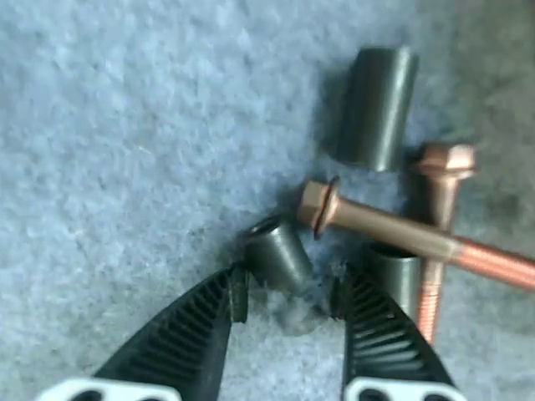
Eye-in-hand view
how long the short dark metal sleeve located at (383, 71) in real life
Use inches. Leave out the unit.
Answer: 1.3
